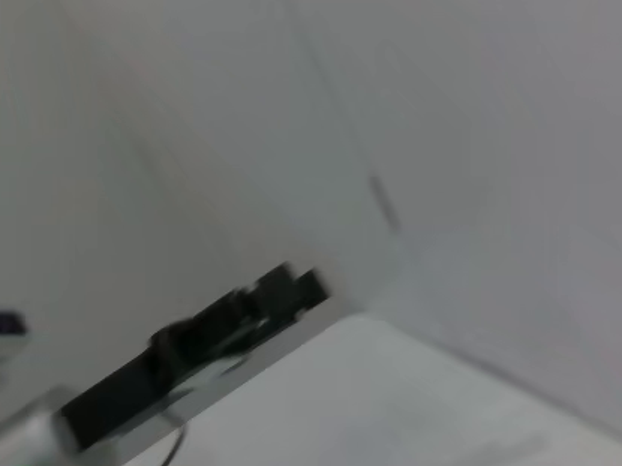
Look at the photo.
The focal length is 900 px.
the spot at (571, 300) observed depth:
0.560 m
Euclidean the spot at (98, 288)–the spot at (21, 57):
0.339 m
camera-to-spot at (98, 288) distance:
1.305 m
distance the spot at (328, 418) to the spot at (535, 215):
0.369 m
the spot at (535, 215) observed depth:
0.538 m
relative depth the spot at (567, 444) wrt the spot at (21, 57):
-0.560 m
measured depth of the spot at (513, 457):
0.670 m
